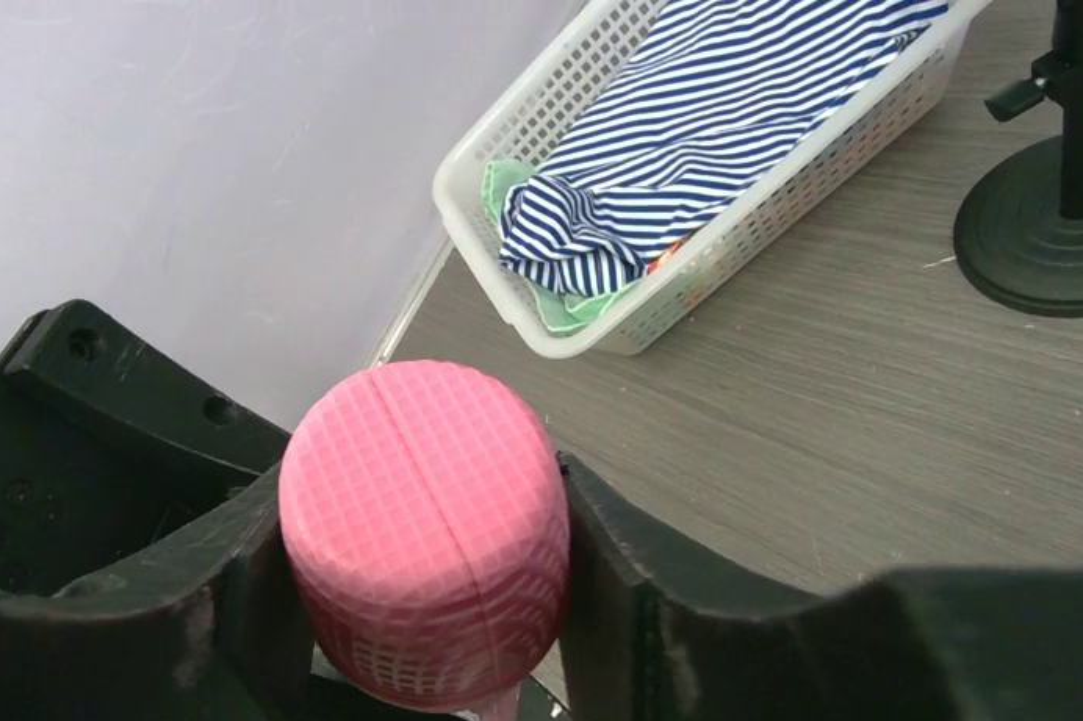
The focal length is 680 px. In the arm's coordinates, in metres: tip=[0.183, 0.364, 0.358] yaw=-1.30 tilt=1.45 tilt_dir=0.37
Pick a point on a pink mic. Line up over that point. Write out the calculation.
Pink mic: at (424, 527)
Spot straight below the gripper: (828, 655)
Error right in the picture ≈ 0.029 m, ignoring height (the point only appears left of the landing spot because of the viewpoint)
Error up in the picture ≈ -0.030 m, ignoring height (the point only appears above the landing spot because of the viewpoint)
Picture right, in the arm's axes = (cos(yaw), sin(yaw)) = (cos(-1.30), sin(-1.30)) = (0.267, -0.964)
Picture up, in the arm's axes = (-sin(yaw), cos(yaw)) = (0.964, 0.267)
Move = error right × picture right + error up × picture up = 0.029 × (0.267, -0.964) + (-0.030) × (0.964, 0.267) = (-0.021, -0.036) m
New position = tip + move = (0.183, 0.364) + (-0.021, -0.036) = (0.162, 0.328) m
Length of the move = √((-0.021)² + (-0.036)²) = 0.042 m
Lined up before the move (within 0.02 m)? 0.042 ≥ 0.02, so no
